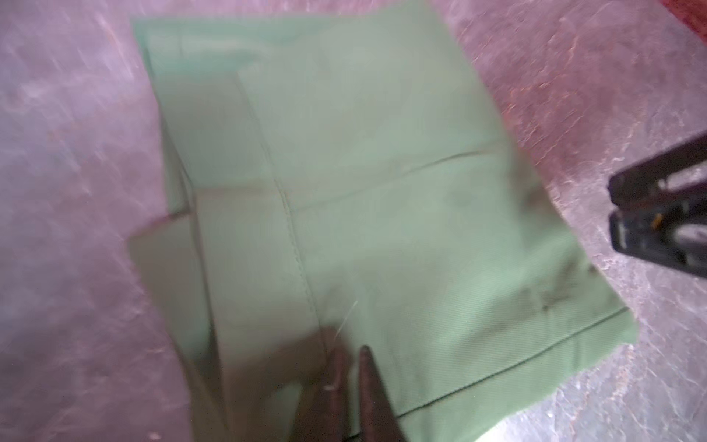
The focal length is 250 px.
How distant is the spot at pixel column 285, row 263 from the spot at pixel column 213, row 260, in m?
0.031 meters or so.
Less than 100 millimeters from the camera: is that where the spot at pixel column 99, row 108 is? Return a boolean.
False
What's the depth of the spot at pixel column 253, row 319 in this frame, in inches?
It's 3.9 inches away.
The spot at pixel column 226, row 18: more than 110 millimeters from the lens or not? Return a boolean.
True
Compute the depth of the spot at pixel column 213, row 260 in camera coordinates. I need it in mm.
Looks like 106 millimeters.
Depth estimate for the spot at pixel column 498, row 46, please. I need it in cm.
22.7 centimeters or so.
